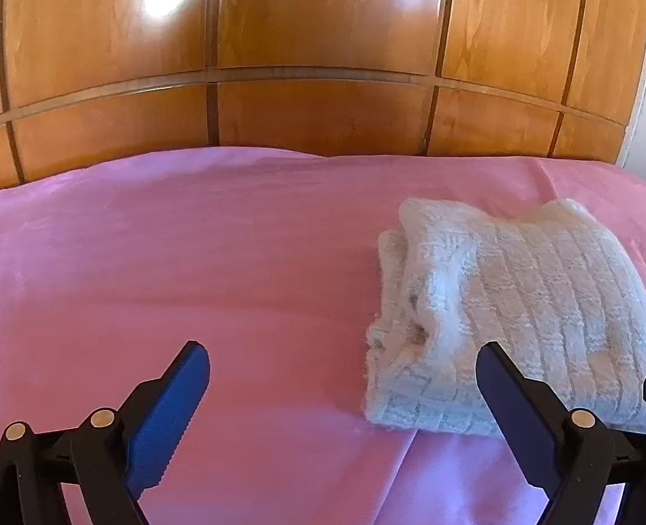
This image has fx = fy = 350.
Input: distance from camera to the pink bedspread at (145, 282)? Use millimeters. Format: JSON
Output: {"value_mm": 303}
Input: Give the depth of the white knitted garment at (515, 316) relative to the camera. Use millimeters. Format: JSON
Output: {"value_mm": 208}
Input: The spot at pixel (174, 381) from the spot at pixel (433, 14), distance? Use millimeters. Format: JSON
Output: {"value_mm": 668}
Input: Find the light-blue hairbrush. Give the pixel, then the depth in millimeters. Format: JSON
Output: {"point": null, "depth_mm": null}
Input: Give an estimate of the distance between the spot at pixel (230, 505) and the spot at pixel (310, 359). Use millimeters. Format: JSON
Output: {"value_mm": 123}
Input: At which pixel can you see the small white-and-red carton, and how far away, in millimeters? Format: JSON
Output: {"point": null, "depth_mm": null}
